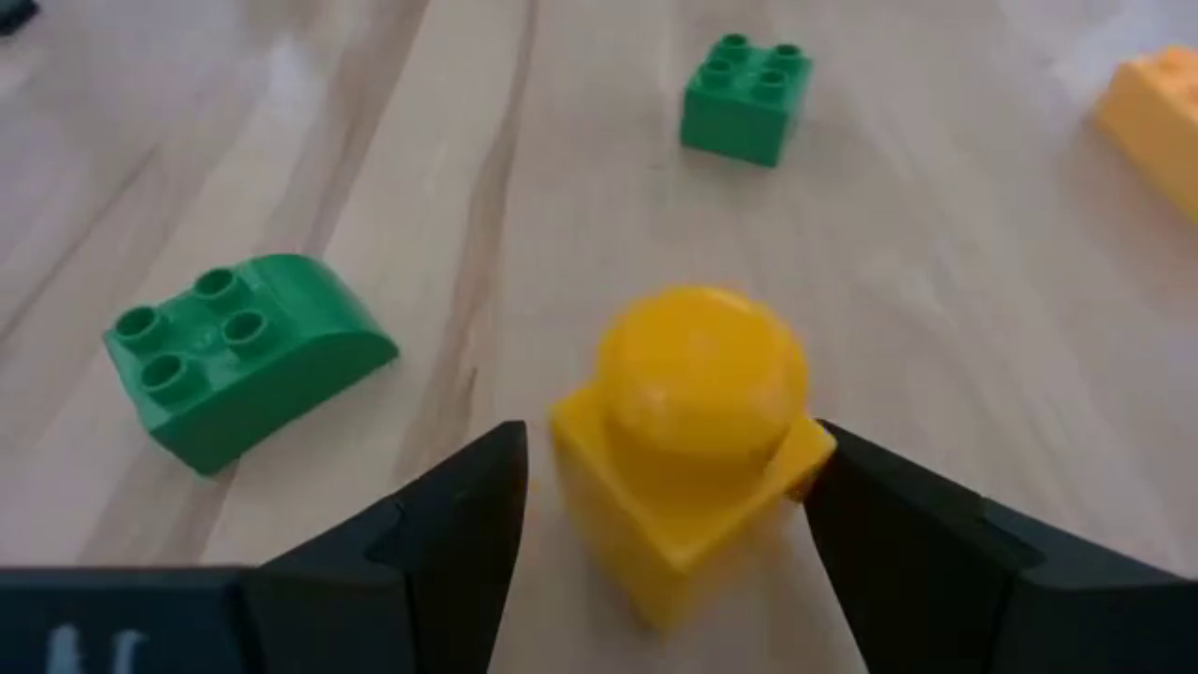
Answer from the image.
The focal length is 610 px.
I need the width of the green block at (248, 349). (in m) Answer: Somewhere near 0.044 meters.
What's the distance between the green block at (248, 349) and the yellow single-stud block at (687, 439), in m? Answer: It comes to 0.087 meters.
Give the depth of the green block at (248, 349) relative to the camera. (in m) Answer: I'd estimate 0.111 meters.
